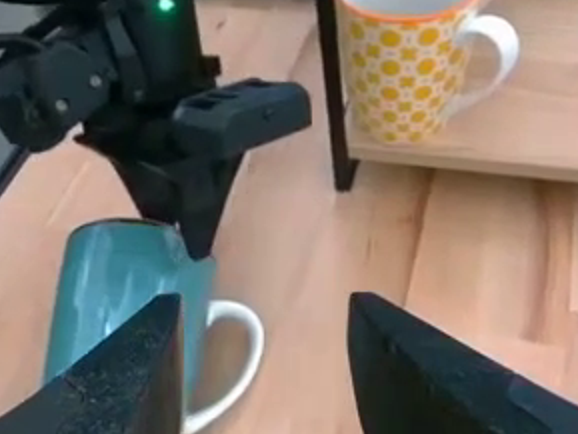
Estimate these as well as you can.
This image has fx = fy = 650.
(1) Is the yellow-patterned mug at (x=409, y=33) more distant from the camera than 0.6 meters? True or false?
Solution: false
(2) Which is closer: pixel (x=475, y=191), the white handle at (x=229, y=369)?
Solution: white handle at (x=229, y=369)
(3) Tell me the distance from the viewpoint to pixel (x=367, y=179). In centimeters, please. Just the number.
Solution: 49.3
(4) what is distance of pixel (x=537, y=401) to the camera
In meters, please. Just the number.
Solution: 0.073
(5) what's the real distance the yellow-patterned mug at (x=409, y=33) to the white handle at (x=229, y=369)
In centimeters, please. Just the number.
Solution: 22.5
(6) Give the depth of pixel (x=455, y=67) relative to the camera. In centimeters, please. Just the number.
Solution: 39.1
